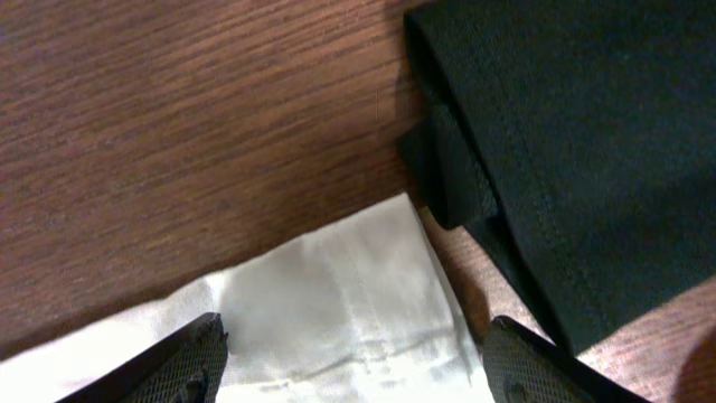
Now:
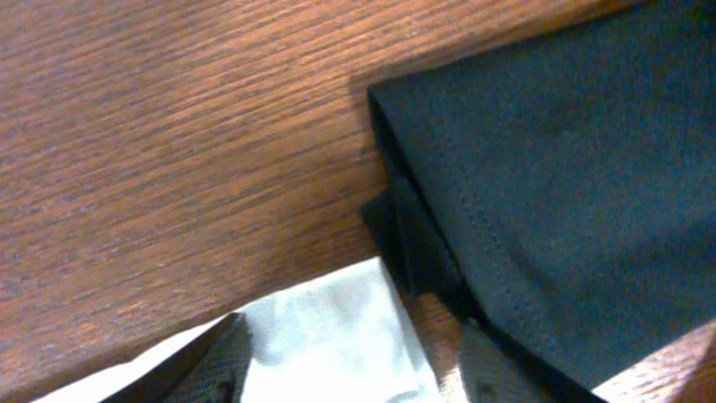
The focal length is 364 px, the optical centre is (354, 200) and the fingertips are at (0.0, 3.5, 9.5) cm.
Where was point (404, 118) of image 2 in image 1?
[446, 40]
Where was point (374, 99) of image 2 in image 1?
[412, 22]
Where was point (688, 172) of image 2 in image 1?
out of view
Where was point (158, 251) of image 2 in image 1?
[186, 185]
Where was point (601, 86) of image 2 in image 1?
[660, 4]
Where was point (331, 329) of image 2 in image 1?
[362, 270]
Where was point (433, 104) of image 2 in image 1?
[477, 26]
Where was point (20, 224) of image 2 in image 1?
[45, 157]
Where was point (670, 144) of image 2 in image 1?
out of view
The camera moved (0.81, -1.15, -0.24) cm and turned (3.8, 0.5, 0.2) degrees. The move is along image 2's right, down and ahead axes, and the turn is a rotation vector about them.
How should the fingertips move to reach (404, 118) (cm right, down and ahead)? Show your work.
Same point in image 1: (446, 40)
Lens distortion: small
Without the rotation = (446, 40) rotated by (-3.8, -0.5, -0.2) degrees = (440, 68)
Shift in y = 68 - 118 = -50 px
Pixels from centre = 68 - 200 = -132 px
Depth = (focal length * move down - pixels from centre * move ahead) / shift = (364 * (-1.15) - (-132) * (-0.24)) / (-50) = (-418.6 - 31.68) / (-50) = -450.28 / (-50) = 9.0 cm
Right of the camera = (x - centre x) * depth / focal length = (404 - 354) * 9.0 / 364 = 1.2 cm
Down from the camera = (y - centre y) * depth / focal length = (118 - 200) * 9.0 / 364 = -2.0 cm
Offset = (right, down, depth) - fingertips = (1.2, -2.0, 9.0) - (0.0, 3.5, 9.5) = (1.2, -5.5, -0.5) cm
Would closing now pinch that exact spot? no
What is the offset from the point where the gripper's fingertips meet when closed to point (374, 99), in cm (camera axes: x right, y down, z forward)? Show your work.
Same point in image 1: (412, 22)
Lens distortion: small
Without the rotation = (412, 22) rotated by (-3.8, -0.5, -0.2) degrees = (407, 51)
Shift in y = 51 - 99 = -48 px
Pixels from centre = 51 - 200 = -149 px
Depth = (focal length * move down - pixels from centre * move ahead) / shift = (364 * (-1.15) - (-149) * (-0.24)) / (-48) = (-418.6 - 35.76) / (-48) = -454.36 / (-48) = 9.5 cm
Right of the camera = (x - centre x) * depth / focal length = (374 - 354) * 9.5 / 364 = 0.5 cm
Down from the camera = (y - centre y) * depth / focal length = (99 - 200) * 9.5 / 364 = -2.6 cm
Offset = (right, down, depth) - fingertips = (0.5, -2.6, 9.5) - (0.0, 3.5, 9.5) = (0.5, -6.1, 0.0) cm
Would closing now pinch that exact spot? no
